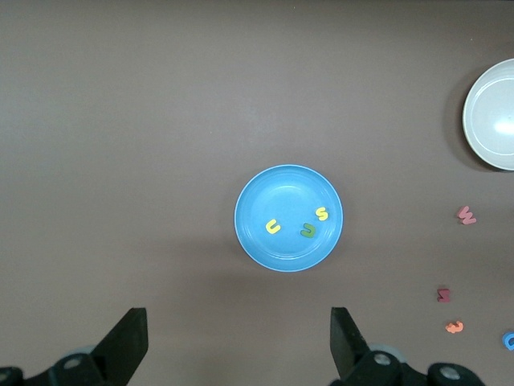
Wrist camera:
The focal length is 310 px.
Relative to the gripper, the blue plate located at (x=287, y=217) is on the right.
Along the tool axis, the blue plate sits beyond the tool tip by 42.2 centimeters.
